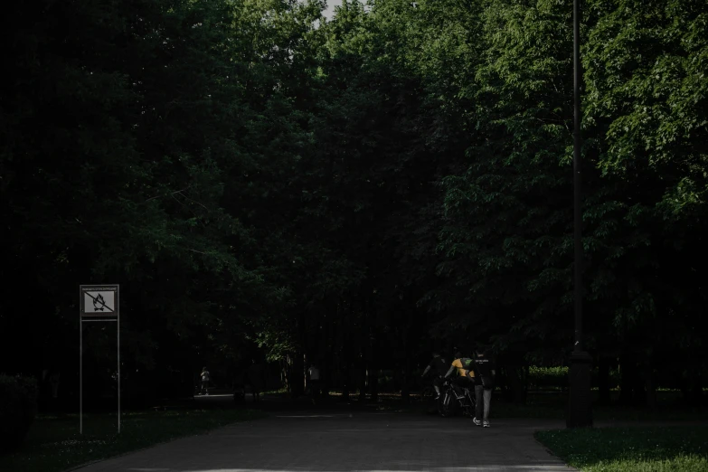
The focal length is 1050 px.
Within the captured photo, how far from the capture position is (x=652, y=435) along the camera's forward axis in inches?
738

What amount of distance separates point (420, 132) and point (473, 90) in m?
3.06

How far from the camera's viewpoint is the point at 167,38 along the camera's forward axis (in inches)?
1266

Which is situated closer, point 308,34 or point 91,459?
point 91,459

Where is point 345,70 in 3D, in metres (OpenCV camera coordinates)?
(-0.30, -6.15, 38.94)

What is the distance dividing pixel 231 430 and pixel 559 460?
923 centimetres

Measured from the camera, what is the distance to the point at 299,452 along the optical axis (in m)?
16.4

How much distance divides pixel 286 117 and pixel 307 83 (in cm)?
321

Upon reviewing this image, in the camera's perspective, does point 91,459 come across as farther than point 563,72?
No

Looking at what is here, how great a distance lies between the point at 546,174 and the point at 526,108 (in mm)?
2332

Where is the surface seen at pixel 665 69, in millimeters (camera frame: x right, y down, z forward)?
(7323, -3916, 24531)

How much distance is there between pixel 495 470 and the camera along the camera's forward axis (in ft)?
45.1

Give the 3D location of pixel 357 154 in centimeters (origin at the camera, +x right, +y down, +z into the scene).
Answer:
(12, -273, 3488)

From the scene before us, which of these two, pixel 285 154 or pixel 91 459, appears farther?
pixel 285 154

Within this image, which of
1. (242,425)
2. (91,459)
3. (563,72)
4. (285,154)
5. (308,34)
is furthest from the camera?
(308,34)

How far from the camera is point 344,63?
1545 inches

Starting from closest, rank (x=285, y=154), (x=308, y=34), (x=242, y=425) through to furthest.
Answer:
(x=242, y=425) → (x=285, y=154) → (x=308, y=34)

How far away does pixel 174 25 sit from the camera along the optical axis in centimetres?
3136

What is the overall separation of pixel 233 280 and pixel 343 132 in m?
6.84

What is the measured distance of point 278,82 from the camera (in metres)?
41.2

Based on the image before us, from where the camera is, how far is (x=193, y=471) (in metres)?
13.9

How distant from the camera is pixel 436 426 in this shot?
23.8 metres

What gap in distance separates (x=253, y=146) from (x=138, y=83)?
17.8 feet
